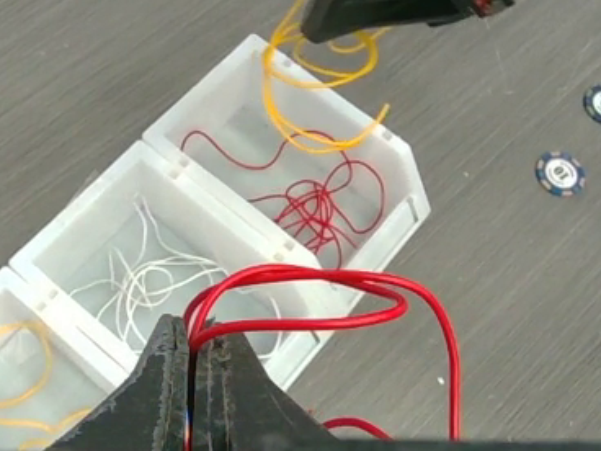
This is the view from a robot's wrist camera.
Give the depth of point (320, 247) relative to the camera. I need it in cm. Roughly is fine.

54 centimeters

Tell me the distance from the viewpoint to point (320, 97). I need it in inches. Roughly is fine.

20 inches

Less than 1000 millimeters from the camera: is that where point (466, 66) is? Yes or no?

Yes

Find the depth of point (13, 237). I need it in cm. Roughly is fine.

50 centimeters

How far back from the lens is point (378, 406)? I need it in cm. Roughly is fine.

50 centimeters

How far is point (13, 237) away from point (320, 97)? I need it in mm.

246 millimeters

